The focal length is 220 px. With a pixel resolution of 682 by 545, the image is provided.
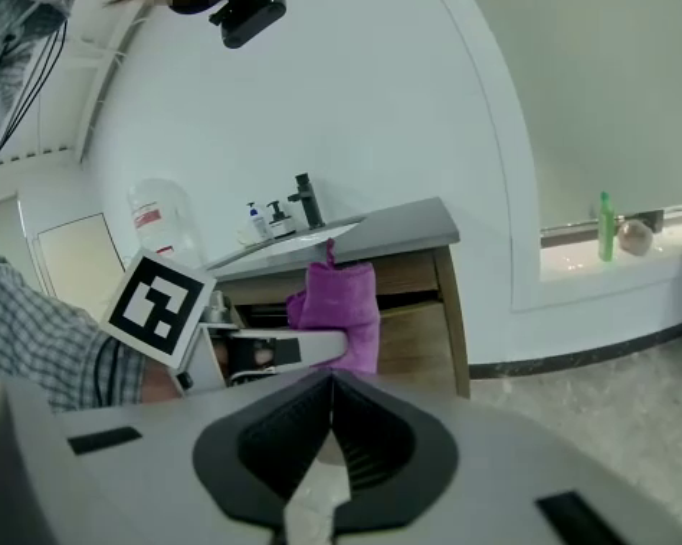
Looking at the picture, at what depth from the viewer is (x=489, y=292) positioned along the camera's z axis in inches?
26.93

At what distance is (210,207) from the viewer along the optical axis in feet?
3.238

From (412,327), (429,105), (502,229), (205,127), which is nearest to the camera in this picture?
(412,327)

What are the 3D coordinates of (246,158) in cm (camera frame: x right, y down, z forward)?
(-39.9, -48.4, 80.1)

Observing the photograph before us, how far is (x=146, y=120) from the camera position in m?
0.930

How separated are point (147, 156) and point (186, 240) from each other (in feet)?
2.355

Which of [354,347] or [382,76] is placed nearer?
[354,347]

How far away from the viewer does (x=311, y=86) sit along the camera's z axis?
599 millimetres

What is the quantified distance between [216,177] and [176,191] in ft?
1.375

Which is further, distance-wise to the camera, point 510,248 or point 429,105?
point 510,248

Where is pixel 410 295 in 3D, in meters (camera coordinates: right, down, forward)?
(0.096, 0.032, 0.291)

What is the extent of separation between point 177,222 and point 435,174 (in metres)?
1.370

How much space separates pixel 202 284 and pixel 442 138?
707mm

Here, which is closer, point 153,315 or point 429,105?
point 153,315

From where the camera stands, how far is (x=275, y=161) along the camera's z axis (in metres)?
0.765

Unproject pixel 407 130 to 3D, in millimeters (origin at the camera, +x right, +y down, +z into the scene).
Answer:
(209, -432, 572)

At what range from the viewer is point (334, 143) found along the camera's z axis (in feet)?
2.176

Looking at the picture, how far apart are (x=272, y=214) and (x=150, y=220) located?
815mm

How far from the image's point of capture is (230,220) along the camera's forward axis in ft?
3.179

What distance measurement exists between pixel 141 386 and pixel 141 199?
1.396 meters

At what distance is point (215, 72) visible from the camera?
670mm

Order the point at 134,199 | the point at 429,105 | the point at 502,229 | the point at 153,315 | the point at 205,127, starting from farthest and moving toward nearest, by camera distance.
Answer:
the point at 134,199 → the point at 205,127 → the point at 502,229 → the point at 429,105 → the point at 153,315

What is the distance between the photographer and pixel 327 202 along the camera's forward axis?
762mm
